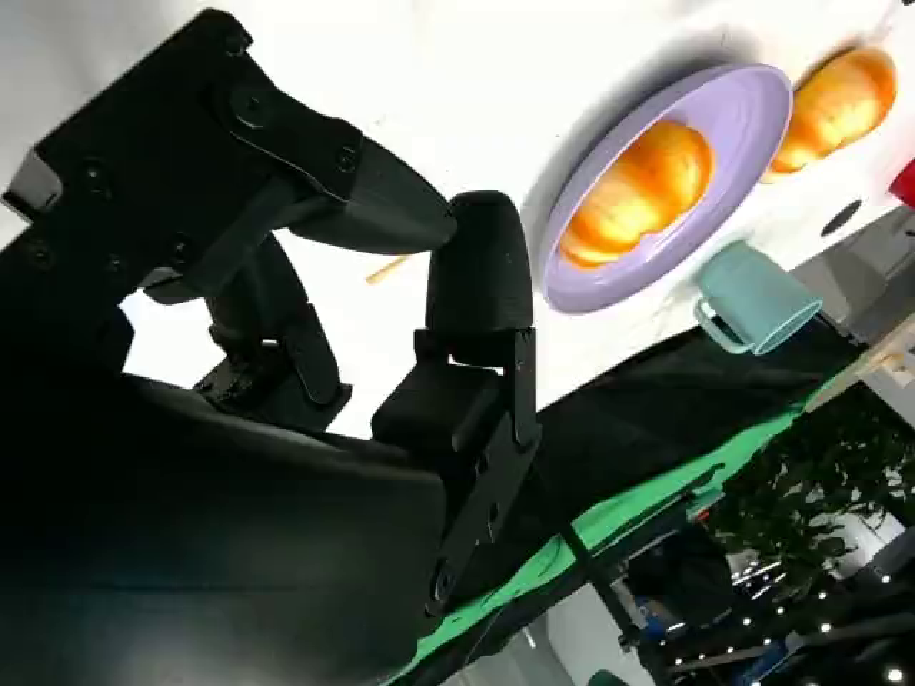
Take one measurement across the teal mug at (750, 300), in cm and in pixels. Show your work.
Physical size: about 9.0 cm
Edge pixels: (716, 340), (778, 268)
Apparent size = sqrt((778 - 716)^2 + (340 - 268)^2) = 95 px
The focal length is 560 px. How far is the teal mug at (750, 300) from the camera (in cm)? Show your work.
Depth = focal length * physical size / apparent size = 560 * 9.0 / 95 = 53.1 cm
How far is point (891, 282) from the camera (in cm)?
190.9
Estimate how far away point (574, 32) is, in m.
0.25
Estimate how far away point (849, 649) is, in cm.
457.3
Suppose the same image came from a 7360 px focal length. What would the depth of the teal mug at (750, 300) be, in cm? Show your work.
Depth = focal length * physical size / apparent size = 7360 * 9.0 / 95 = 697.3 cm
